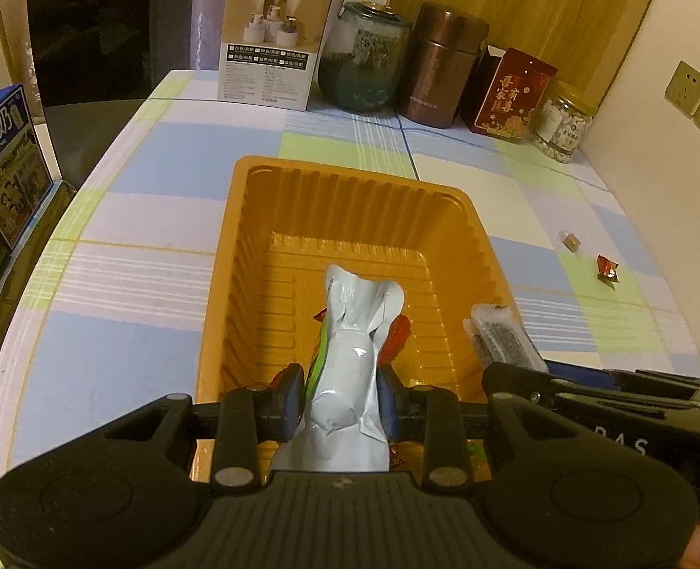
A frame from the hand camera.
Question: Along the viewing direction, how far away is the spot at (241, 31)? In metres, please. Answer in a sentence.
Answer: The spot at (241, 31) appears at a camera distance of 0.374 m.

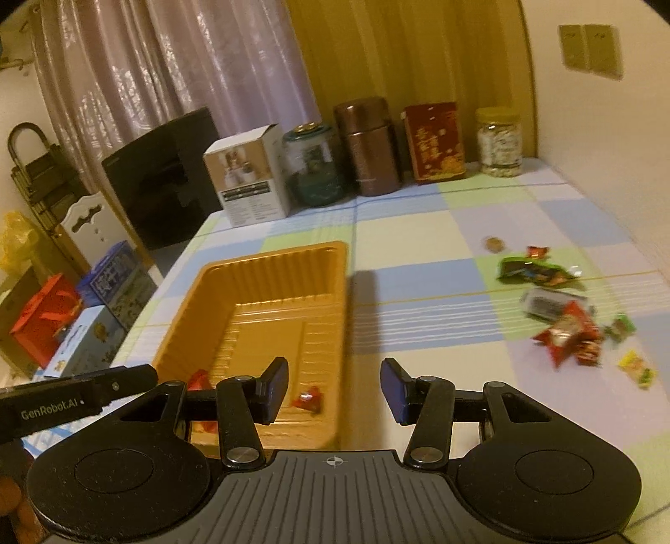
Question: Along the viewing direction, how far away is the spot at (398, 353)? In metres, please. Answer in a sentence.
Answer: The spot at (398, 353) appears at a camera distance of 0.319 m.

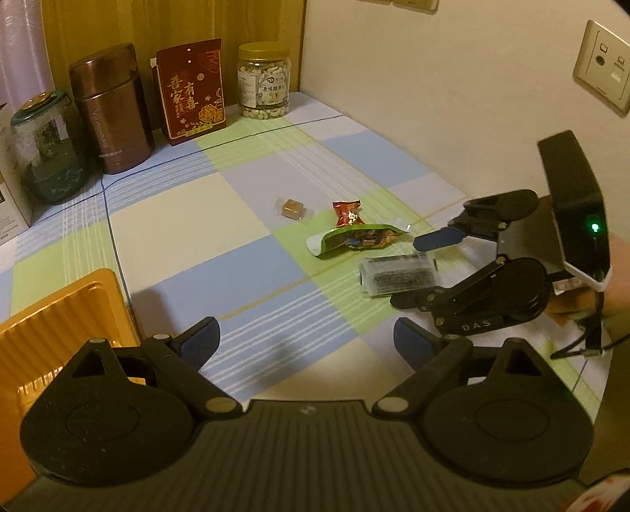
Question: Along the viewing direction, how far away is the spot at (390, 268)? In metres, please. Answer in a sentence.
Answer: The spot at (390, 268) appears at a camera distance of 0.277 m.

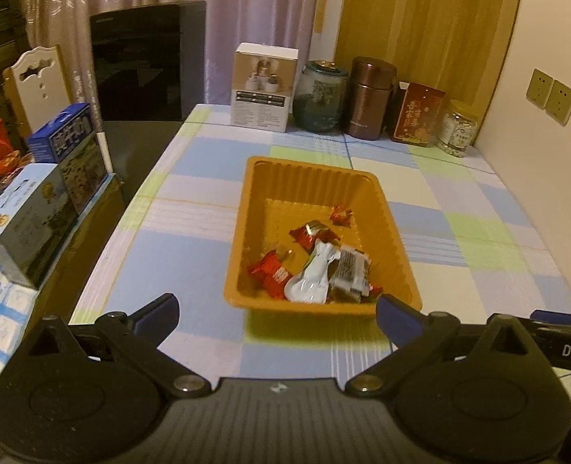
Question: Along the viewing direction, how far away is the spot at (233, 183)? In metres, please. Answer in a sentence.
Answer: The spot at (233, 183) appears at a camera distance of 0.518 m.

